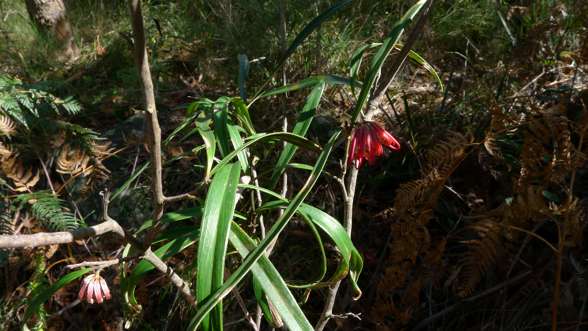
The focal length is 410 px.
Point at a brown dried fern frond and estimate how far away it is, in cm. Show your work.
Location: (432, 176)
Opposite edges: (401, 213), (472, 135)
Span in the image = √((472 − 401)² + (213 − 135)²) = 105 px
Actual span ≈ 17.6 cm
Depth = focal length × actual span ÷ span in the image = 410 × 17.6 ÷ 105 = 68.7 cm
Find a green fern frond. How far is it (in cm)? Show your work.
Location: (50, 210)
Opposite edges: (22, 194), (76, 227)
Span in the image = √((76 − 22)² + (227 − 194)²) = 63 px
Actual span ≈ 12.6 cm
Depth = focal length × actual span ÷ span in the image = 410 × 12.6 ÷ 63 = 82.0 cm
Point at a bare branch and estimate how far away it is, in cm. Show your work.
Location: (101, 263)
Opposite edges: (61, 269), (142, 257)
Span in the image = √((142 − 61)² + (269 − 257)²) = 82 px
Actual span ≈ 6.9 cm
Depth = focal length × actual span ÷ span in the image = 410 × 6.9 ÷ 82 = 34.5 cm
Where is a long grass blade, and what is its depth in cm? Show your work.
Location: (216, 240)
Opposite edges: (205, 329), (226, 164)
Span in the image = √((226 − 205)² + (329 − 164)²) = 166 px
Actual span ≈ 14.0 cm
Depth = focal length × actual span ÷ span in the image = 410 × 14.0 ÷ 166 = 34.6 cm
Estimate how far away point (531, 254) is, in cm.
71.2
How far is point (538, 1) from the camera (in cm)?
102.7
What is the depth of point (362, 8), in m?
1.144
